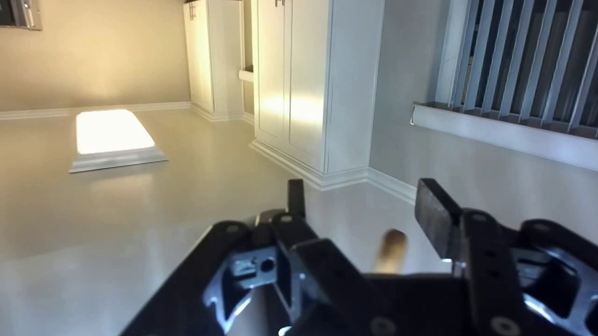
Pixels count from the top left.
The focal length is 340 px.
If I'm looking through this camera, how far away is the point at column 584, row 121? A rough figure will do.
49 in.
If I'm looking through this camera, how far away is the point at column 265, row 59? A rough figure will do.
89 in.
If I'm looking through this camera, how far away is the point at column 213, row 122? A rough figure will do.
132 in.
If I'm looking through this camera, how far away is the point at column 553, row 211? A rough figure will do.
51 in.
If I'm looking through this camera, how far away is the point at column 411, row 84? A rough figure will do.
69 in.
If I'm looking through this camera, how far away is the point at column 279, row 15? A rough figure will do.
81 in.
